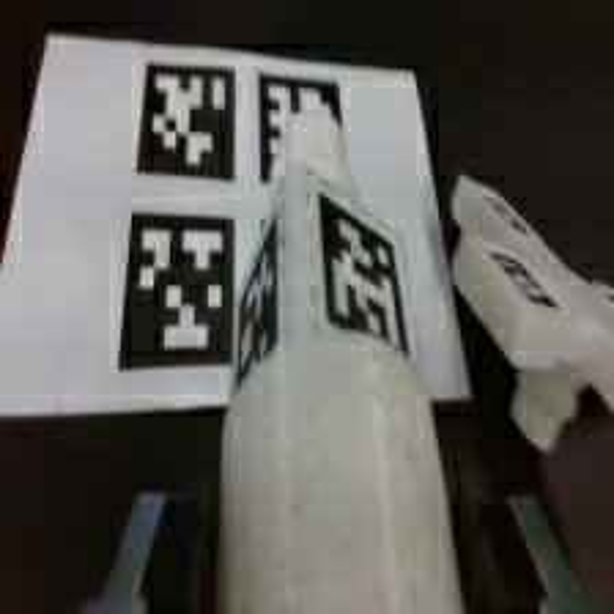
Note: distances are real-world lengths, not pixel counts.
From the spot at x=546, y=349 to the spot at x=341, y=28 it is 0.170 m.
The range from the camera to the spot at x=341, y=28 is 0.275 m.
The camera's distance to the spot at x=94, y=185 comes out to 0.204 m.
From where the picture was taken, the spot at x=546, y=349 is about 0.164 m away.
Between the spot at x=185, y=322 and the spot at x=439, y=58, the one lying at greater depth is the spot at x=439, y=58.
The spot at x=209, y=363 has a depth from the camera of 0.179 m.
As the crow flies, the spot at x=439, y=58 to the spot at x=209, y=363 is 0.190 m.
